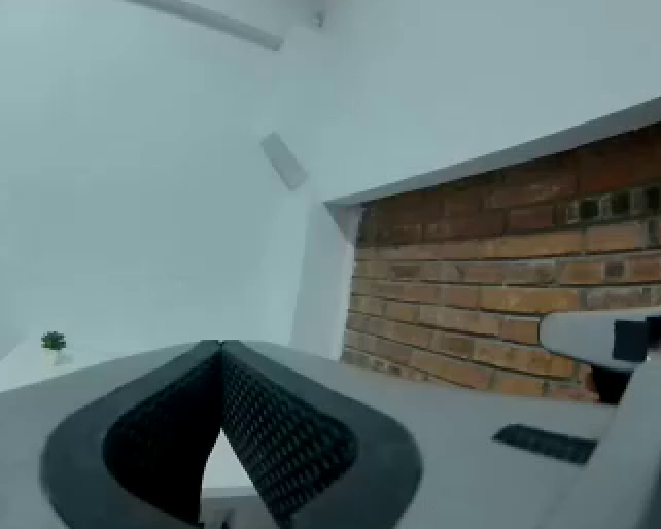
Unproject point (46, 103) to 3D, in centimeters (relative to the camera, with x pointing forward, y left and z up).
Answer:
(62.2, 88.8, 49.9)

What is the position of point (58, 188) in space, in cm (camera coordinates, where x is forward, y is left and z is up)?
(68.4, 81.4, 20.4)

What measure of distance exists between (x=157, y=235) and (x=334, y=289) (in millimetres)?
626

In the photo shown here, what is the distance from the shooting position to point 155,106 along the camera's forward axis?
2.812ft

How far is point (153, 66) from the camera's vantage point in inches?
33.06

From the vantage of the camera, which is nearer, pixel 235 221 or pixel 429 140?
pixel 429 140

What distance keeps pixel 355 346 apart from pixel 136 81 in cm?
118.8

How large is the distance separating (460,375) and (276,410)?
79.5 cm

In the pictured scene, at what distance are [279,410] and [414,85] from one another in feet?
3.054

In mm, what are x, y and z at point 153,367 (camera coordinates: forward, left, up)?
(79, 47, -32)

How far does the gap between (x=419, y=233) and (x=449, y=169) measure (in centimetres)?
23.7

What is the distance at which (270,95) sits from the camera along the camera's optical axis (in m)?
1.136

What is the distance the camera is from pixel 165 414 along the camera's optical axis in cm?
7.1

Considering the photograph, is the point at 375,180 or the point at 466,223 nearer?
the point at 466,223

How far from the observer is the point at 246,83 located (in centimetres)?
107.0

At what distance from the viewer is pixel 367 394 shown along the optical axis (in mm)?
81

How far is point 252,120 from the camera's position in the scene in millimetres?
1088

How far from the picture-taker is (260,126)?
1110 mm

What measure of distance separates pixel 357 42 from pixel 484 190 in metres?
0.718

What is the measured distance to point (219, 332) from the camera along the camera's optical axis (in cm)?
103.2
